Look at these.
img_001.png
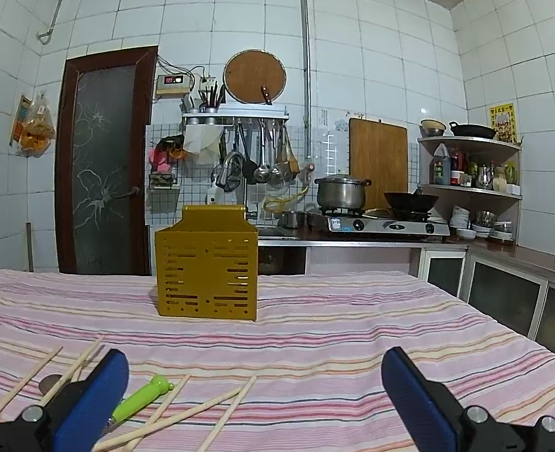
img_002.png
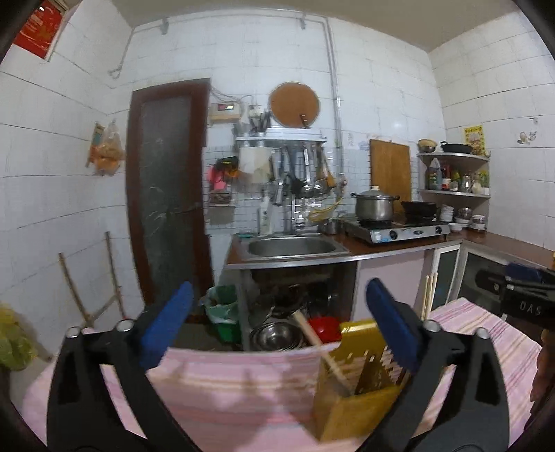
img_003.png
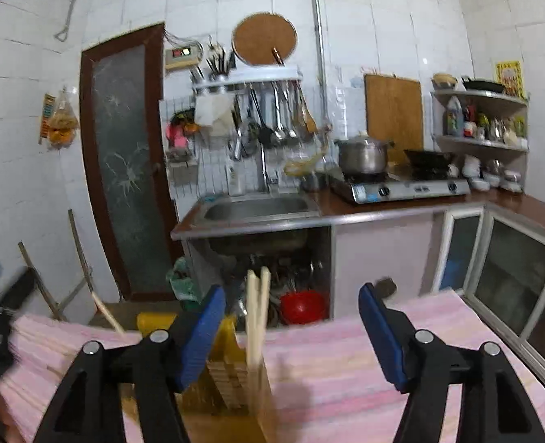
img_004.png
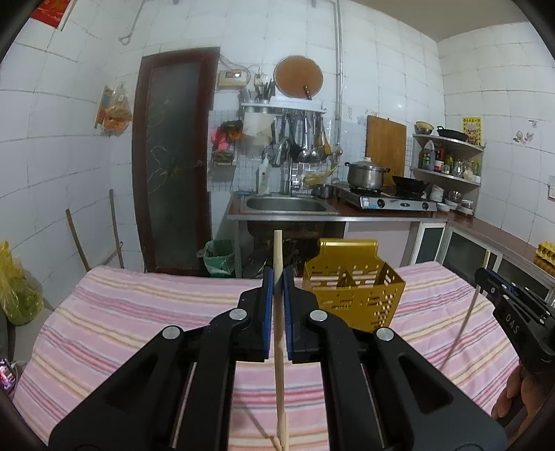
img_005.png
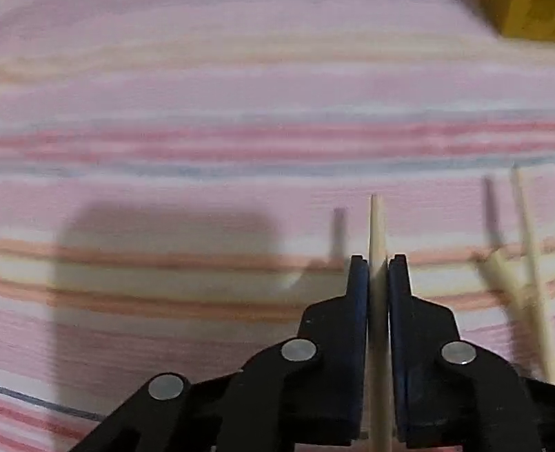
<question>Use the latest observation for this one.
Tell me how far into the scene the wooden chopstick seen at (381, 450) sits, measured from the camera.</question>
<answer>Close to 0.10 m.</answer>
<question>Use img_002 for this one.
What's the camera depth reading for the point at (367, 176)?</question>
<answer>I'd estimate 1.52 m.</answer>
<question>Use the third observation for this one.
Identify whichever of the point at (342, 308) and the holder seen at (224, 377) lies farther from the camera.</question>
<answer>I think the point at (342, 308).</answer>
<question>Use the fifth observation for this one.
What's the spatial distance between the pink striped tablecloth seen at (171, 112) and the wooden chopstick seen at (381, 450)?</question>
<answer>Just about 0.17 m.</answer>
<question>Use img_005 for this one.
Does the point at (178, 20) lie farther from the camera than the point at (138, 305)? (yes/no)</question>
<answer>yes</answer>
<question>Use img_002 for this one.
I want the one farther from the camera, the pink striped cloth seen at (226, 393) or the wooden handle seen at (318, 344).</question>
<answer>The pink striped cloth.</answer>
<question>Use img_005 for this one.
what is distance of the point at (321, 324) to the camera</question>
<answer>That's 0.09 m.</answer>
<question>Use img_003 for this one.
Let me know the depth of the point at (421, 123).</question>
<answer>Its depth is about 1.36 m.</answer>
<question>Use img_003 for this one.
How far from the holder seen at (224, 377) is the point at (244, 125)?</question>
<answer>I'd say 1.17 m.</answer>
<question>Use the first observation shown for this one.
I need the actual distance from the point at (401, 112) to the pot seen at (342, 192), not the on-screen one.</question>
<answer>Around 0.95 m, point to point.</answer>
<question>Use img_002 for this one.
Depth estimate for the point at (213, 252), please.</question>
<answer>It's roughly 1.45 m from the lens.</answer>
